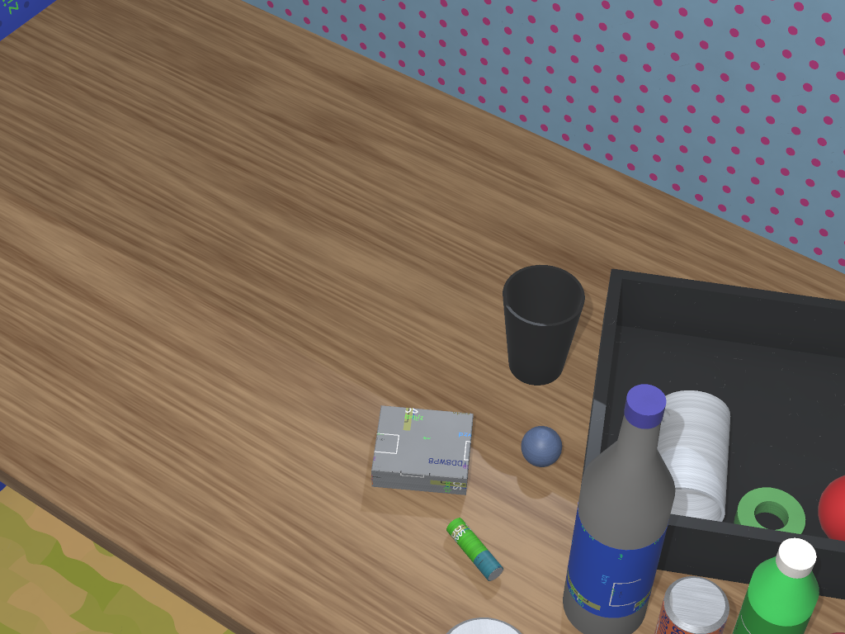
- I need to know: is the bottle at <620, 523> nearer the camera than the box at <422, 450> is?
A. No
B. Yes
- B
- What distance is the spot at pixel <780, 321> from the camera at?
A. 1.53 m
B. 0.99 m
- A
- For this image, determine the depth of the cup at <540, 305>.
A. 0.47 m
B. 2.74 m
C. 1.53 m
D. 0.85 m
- C
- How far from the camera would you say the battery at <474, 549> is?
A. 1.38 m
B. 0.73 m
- A
